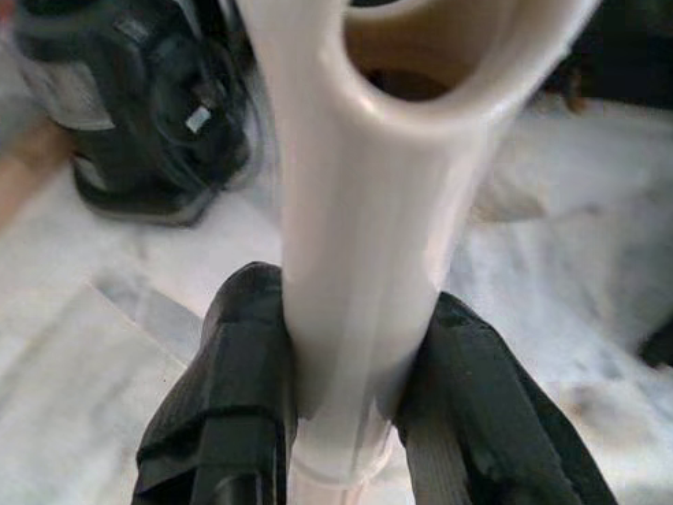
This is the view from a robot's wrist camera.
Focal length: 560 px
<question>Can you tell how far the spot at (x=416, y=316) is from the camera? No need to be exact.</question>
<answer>3 inches.</answer>
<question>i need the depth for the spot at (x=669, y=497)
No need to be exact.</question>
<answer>30 inches.</answer>
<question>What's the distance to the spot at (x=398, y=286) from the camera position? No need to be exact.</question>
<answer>3 inches.</answer>
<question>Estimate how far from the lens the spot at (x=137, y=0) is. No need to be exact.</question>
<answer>33 inches.</answer>
